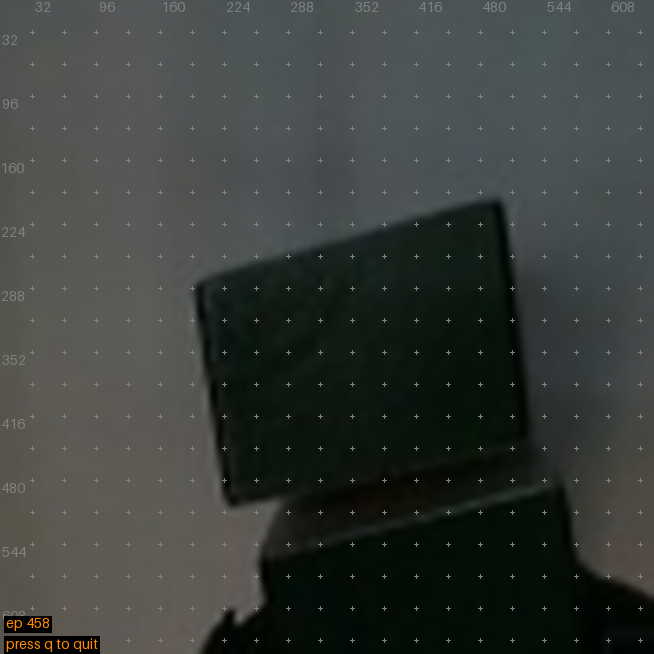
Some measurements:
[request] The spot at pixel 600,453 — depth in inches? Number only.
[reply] 6.4
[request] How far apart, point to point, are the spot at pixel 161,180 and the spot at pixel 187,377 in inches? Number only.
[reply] 1.0
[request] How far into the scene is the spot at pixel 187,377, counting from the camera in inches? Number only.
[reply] 6.9
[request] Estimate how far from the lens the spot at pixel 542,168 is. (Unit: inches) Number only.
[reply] 6.3
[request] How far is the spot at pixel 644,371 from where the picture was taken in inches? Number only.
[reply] 6.3
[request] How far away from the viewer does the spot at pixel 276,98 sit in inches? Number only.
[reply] 6.6
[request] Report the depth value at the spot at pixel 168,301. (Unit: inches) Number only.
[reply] 6.9
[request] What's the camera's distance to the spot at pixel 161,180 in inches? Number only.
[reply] 6.8
